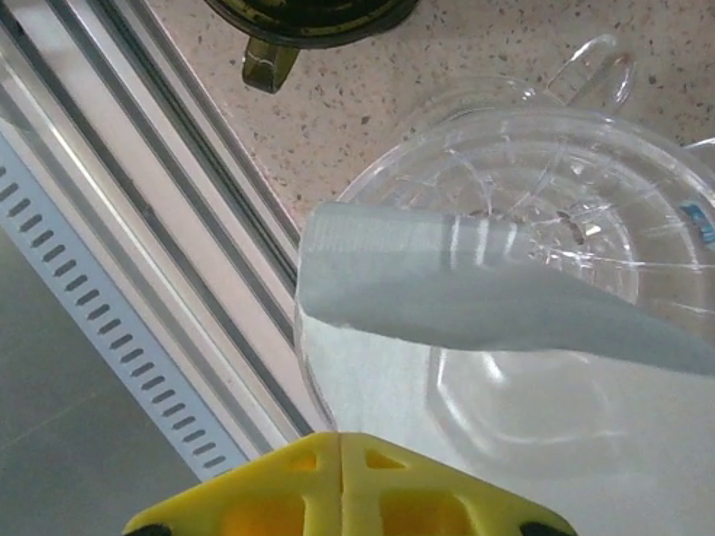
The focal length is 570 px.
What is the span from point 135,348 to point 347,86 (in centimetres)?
20.4

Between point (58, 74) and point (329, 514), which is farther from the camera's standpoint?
point (58, 74)

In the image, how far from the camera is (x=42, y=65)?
296 millimetres

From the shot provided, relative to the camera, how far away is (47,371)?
1.186 ft

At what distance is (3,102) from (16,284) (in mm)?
111

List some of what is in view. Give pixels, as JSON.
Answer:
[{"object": "coffee filter", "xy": [506, 377]}, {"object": "clear dripper", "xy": [528, 164]}]

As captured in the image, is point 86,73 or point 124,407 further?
point 124,407

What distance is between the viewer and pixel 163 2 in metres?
0.279

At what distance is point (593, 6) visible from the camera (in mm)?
262

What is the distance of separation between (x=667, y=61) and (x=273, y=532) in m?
0.281

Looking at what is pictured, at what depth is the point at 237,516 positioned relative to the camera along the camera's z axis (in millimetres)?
71

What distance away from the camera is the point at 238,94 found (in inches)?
11.43

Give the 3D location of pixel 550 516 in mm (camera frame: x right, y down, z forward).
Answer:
(22, 28, 66)

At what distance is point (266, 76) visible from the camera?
0.218 m

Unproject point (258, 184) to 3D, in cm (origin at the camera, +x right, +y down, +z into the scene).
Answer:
(-5.4, -4.5, 30.5)

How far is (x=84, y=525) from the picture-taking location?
1.322 feet

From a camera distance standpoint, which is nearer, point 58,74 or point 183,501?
point 183,501

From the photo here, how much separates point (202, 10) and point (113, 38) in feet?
0.167
